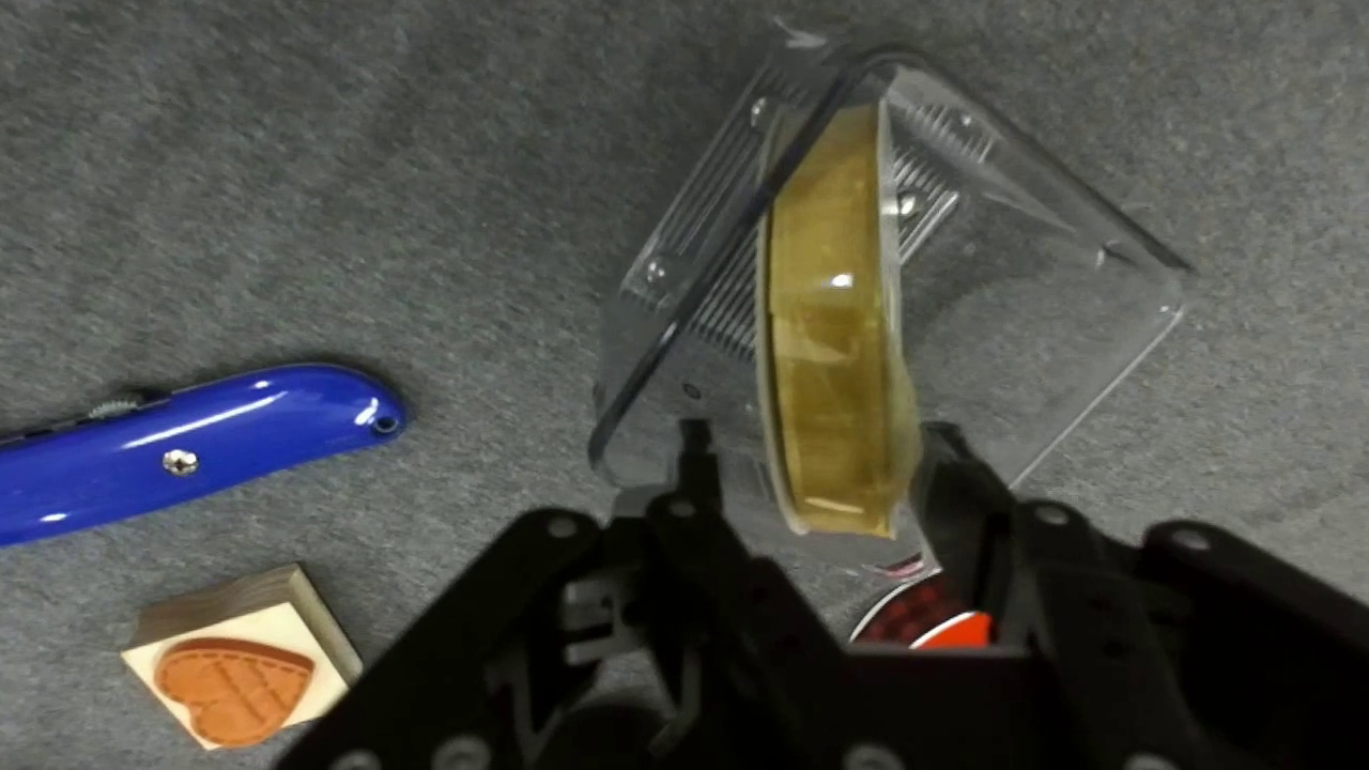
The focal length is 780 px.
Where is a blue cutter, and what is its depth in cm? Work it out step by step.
Pixel: (214, 449)
Edge pixels: (178, 392), (207, 494)
Span in the image = √((207 - 178)² + (494 - 392)²) = 106 px
True span ≈ 3.1 cm
Distance from the camera = focal length · true span / span in the image = 780 · 3.1 / 106 = 22.8 cm
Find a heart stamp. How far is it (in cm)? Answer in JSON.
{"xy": [234, 684], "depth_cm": 25.0}
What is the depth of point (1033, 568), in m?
0.11
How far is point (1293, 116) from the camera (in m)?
0.26
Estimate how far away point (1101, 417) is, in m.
0.31
